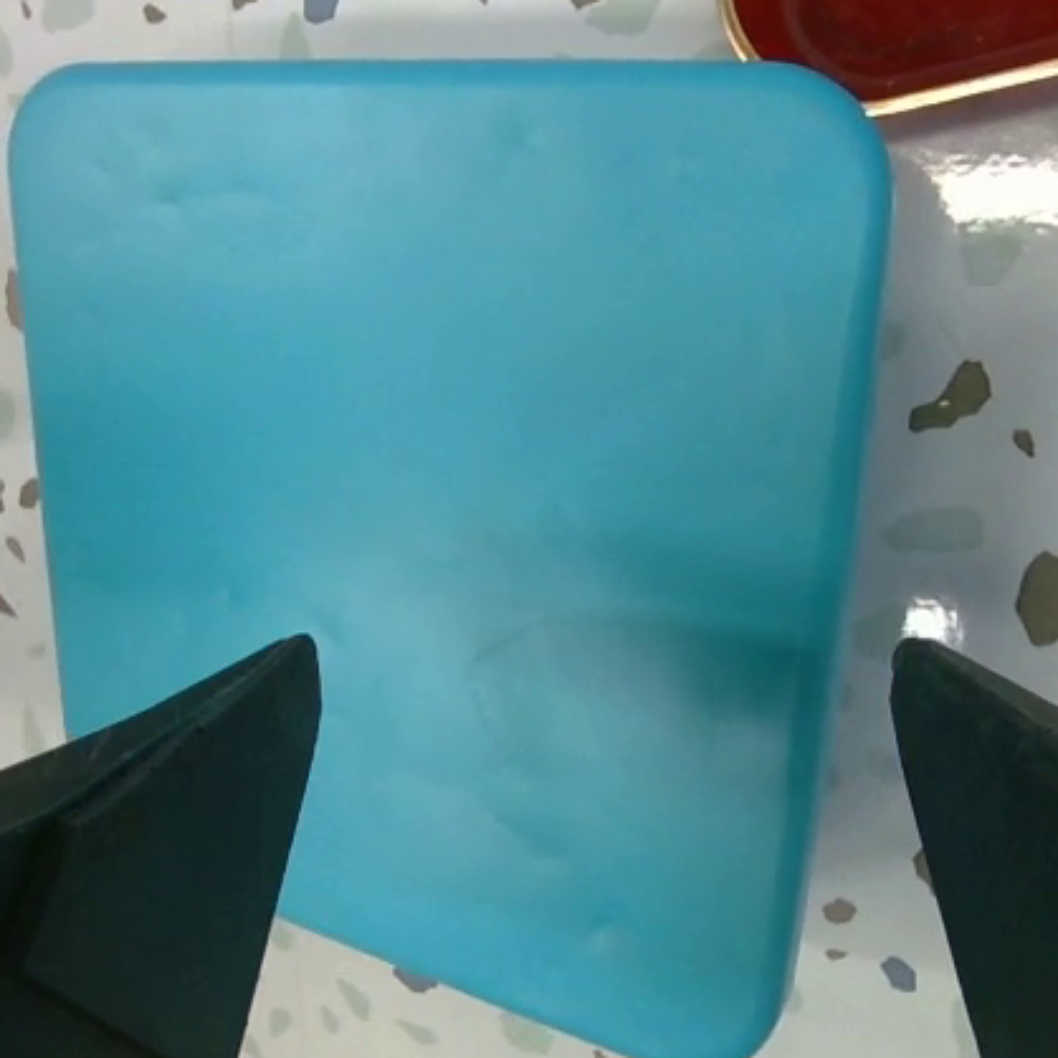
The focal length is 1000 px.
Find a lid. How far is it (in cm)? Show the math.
Location: (459, 375)
Edge pixels: (449, 64), (449, 983)
Apparent size = 983 - 64 = 919 px
Physical size ≈ 17.8 cm
Depth = focal length · physical size / apparent size = 1000 · 17.8 / 919 = 19.4 cm
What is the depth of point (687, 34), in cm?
21.7
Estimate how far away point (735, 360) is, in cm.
16.3
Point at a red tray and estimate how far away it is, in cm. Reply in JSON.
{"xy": [914, 11], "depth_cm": 19.6}
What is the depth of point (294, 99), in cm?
18.2
